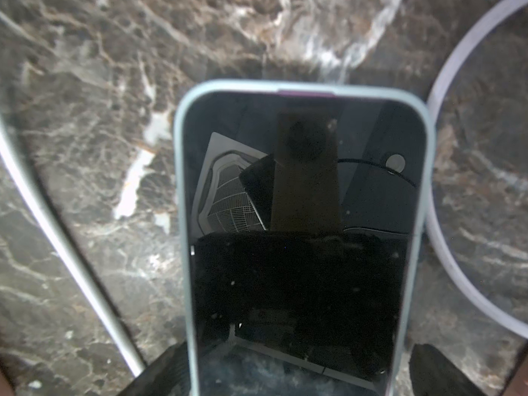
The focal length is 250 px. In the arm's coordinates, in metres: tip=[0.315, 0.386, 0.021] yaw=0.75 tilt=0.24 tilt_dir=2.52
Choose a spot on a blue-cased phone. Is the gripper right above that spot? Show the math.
Blue-cased phone: pixel (300, 212)
Where the gripper would land: (299, 353)
Error right in the image ~ 0.000 m
Error up in the image ~ 0.052 m
Image right, in the arm's axes = (cos(yaw), sin(yaw)) = (cos(0.75), sin(0.75)) = (0.732, 0.682)
Image up, in the arm's axes = (-sin(yaw), cos(yaw)) = (-0.682, 0.732)
Move = error right * image right + error up * image up = 0.000 * (0.732, 0.682) + 0.052 * (-0.682, 0.732) = (-0.035, 0.038) m
Goal = tip + move = (0.315, 0.386) + (-0.035, 0.038) = (0.280, 0.424) m
Length of the move = sqrt((-0.035)**2 + 0.038**2) = 0.052 m
Lined up (within 0.02 m)? 0.052 >= 0.02, so no
